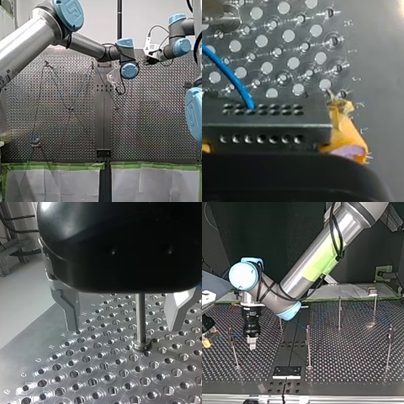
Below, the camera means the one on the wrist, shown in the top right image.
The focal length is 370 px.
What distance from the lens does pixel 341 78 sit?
30.5 cm

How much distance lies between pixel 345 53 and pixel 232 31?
92 mm

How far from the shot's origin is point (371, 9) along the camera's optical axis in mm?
295

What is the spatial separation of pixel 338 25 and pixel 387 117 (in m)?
0.085

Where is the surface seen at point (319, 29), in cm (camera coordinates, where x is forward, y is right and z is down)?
(29.6, 1.3, -5.7)

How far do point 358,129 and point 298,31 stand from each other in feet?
0.312

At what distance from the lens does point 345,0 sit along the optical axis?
29.3cm

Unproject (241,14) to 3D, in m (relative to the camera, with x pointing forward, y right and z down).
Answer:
(0.292, -0.049, -0.069)

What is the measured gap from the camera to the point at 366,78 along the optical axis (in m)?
0.307

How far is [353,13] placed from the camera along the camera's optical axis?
0.295 metres

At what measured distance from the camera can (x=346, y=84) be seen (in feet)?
1.006

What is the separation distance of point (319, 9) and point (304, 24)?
0.016 m

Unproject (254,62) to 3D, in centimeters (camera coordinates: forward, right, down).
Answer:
(30.1, -3.9, -3.1)

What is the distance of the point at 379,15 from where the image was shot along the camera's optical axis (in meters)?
0.296

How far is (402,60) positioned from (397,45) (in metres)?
0.013

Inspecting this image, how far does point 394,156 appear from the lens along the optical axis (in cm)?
32.2

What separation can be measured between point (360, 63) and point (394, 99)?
0.041 meters

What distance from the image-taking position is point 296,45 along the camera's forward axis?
0.979 ft
